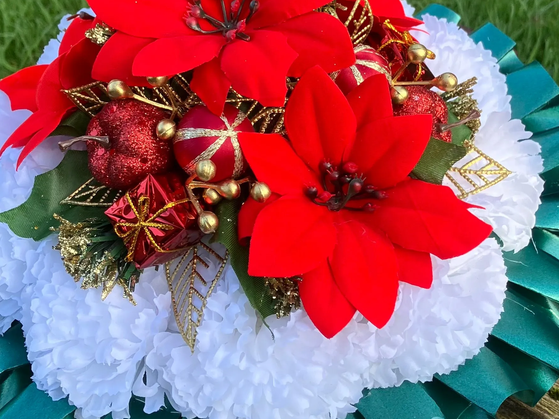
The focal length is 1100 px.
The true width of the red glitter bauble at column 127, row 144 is 0.037 metres.
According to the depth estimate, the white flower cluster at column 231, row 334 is 0.457 metres from the camera.
